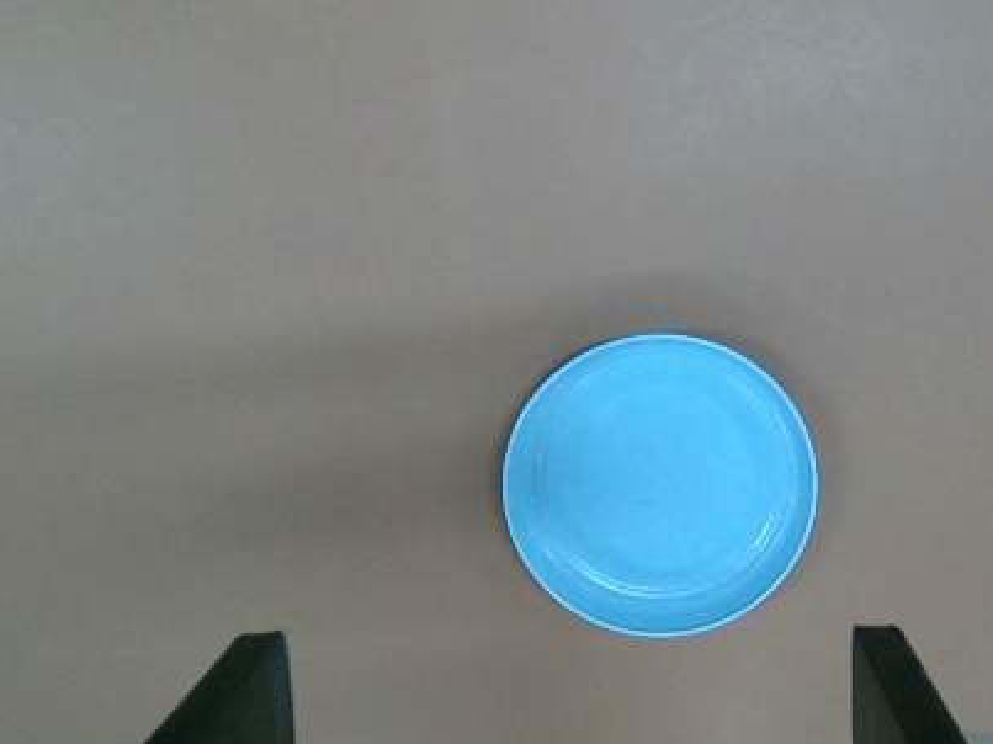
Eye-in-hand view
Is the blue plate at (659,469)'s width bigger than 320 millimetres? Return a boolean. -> False
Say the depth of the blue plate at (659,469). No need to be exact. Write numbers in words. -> Six hundred sixteen millimetres
